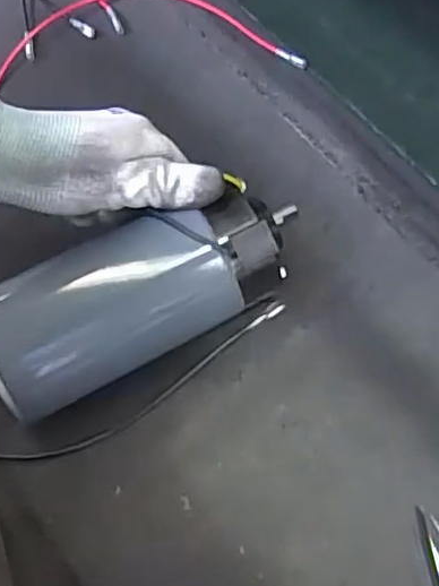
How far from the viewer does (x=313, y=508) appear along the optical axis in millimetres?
391

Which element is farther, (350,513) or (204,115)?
(204,115)

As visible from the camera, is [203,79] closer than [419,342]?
No

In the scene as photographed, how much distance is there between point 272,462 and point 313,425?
3.0 centimetres

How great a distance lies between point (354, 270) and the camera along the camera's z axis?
430 millimetres

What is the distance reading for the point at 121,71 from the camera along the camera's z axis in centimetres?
49.9

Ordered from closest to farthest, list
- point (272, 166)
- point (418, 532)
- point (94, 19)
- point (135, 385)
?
point (418, 532)
point (135, 385)
point (272, 166)
point (94, 19)

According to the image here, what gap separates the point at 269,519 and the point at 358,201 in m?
0.20

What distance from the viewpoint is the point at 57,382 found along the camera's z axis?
37.8 centimetres

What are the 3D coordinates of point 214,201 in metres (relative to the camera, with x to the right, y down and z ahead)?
(-0.003, -0.050, 0.369)

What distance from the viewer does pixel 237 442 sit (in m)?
0.41

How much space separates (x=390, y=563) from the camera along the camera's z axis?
0.38 m

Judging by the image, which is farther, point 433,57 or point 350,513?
point 433,57

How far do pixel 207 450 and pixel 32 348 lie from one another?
0.369 feet

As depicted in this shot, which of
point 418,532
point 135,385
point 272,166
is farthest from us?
point 272,166

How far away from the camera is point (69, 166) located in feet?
1.11

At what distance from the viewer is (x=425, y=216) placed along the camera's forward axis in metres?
0.44

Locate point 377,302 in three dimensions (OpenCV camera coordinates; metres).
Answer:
(0.097, 0.004, 0.424)

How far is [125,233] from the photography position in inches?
15.20

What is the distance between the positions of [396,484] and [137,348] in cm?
15.7

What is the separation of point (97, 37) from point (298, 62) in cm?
15.8

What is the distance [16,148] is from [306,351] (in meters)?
0.20

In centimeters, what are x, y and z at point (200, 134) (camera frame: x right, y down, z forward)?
(-1.4, -11.3, 47.4)
